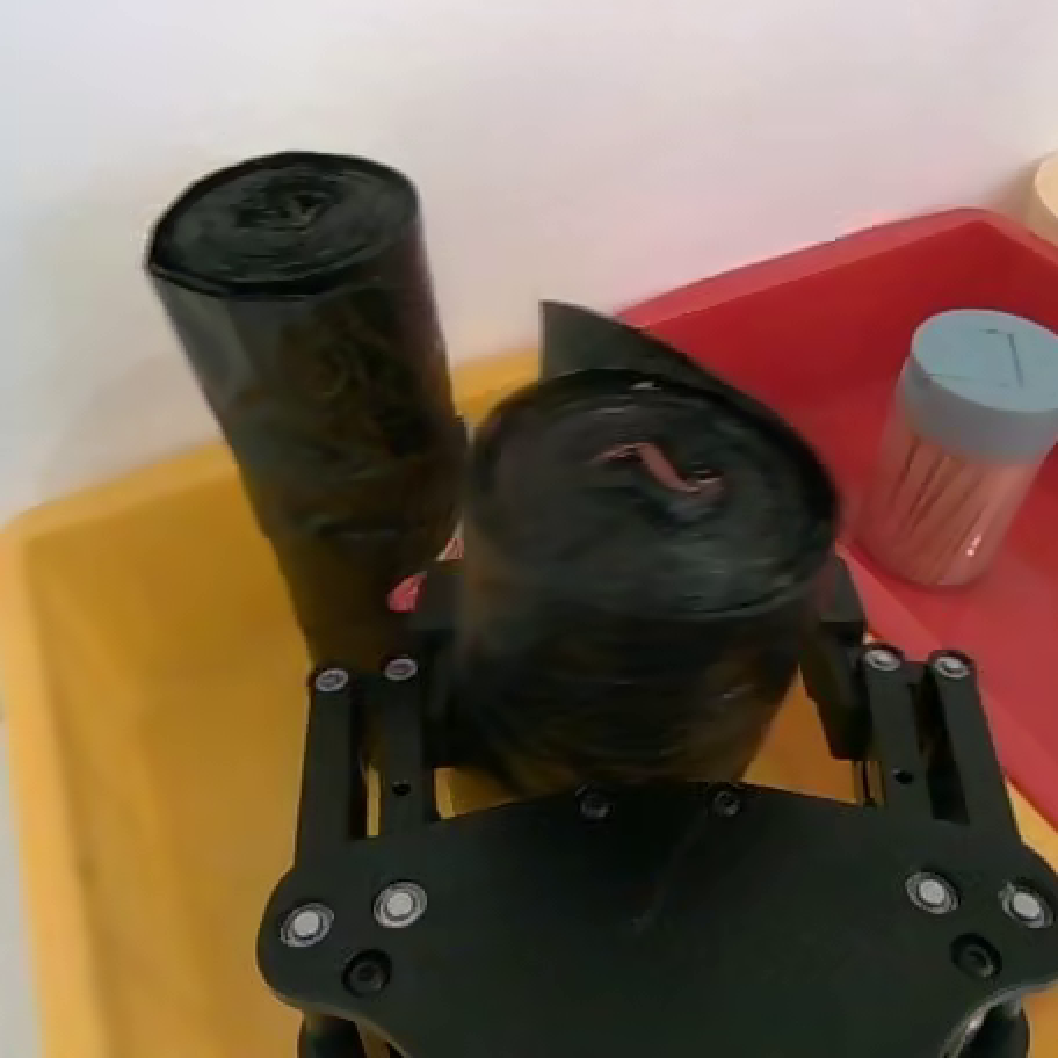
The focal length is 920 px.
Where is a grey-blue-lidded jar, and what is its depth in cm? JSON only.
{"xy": [991, 383], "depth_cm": 27.1}
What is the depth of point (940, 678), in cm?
14.8
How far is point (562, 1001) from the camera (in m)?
0.09
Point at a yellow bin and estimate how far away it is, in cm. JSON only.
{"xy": [151, 653], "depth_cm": 27.3}
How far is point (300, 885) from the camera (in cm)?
10.6
